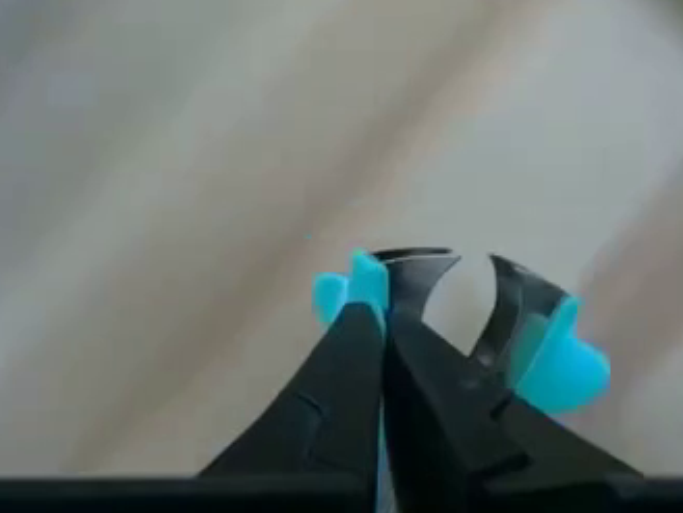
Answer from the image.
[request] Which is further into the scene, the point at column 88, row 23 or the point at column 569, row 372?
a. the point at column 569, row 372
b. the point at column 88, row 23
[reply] b
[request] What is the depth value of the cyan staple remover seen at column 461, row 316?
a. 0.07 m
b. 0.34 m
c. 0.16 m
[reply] c
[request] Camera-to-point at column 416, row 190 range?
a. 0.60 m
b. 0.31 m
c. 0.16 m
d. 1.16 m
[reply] c
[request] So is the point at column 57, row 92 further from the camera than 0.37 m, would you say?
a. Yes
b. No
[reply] b
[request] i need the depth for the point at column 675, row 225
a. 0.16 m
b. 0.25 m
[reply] a
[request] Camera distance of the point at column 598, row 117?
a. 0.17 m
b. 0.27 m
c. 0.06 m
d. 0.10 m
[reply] a
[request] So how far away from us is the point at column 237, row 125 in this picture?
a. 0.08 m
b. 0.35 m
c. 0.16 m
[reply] c
